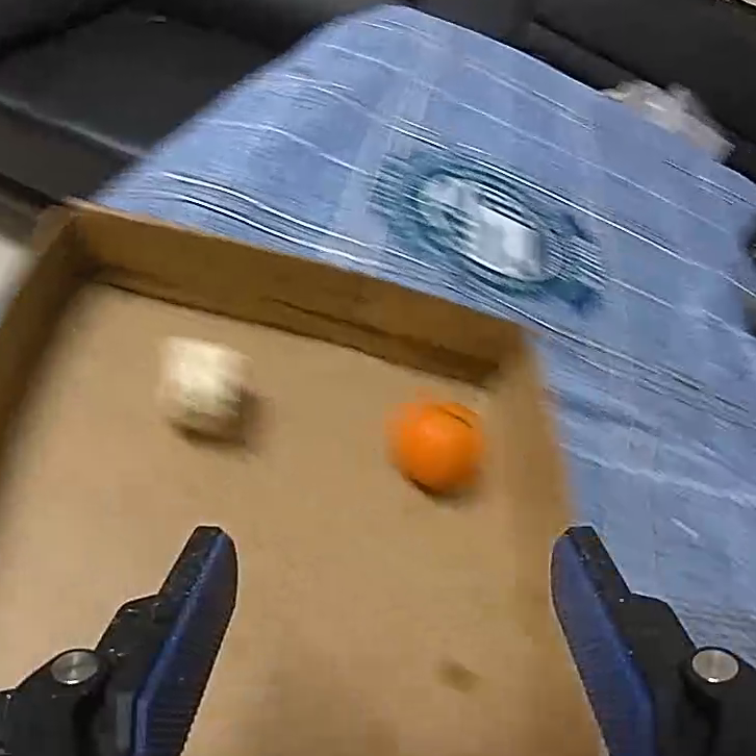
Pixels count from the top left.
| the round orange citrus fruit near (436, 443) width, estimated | 3.5 centimeters |
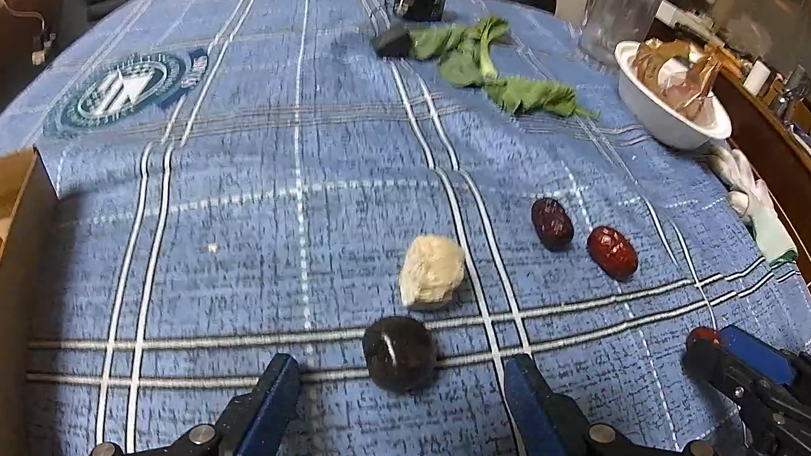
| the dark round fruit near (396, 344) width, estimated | 2.3 centimeters |
